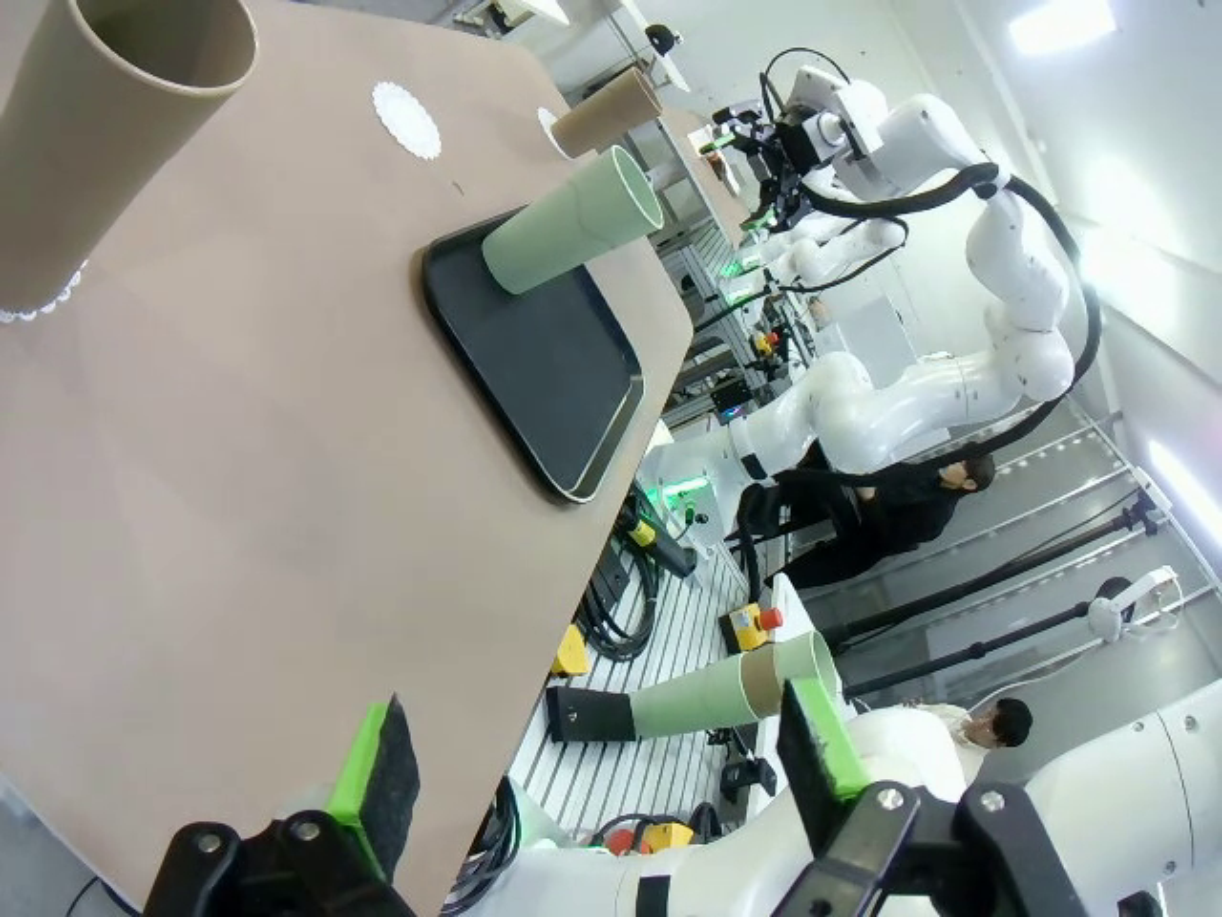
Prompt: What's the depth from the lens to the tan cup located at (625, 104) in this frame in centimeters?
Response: 92.8 cm

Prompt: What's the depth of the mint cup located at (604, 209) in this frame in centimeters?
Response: 55.6 cm

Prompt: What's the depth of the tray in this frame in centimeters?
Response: 67.4 cm

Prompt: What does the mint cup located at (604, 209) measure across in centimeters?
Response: 6.9 cm

